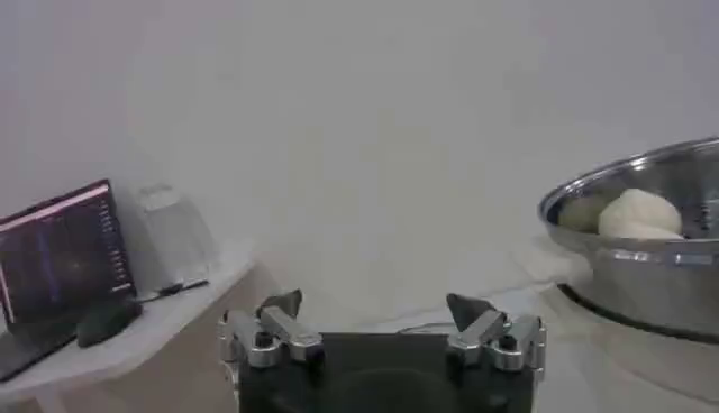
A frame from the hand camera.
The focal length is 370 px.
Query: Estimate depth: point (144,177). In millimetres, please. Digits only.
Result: 780
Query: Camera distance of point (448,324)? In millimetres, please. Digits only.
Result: 656
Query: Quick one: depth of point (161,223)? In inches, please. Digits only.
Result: 28.6
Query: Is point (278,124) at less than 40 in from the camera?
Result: Yes
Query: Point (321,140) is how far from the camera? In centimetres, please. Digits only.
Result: 70.0
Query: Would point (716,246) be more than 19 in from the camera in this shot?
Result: No
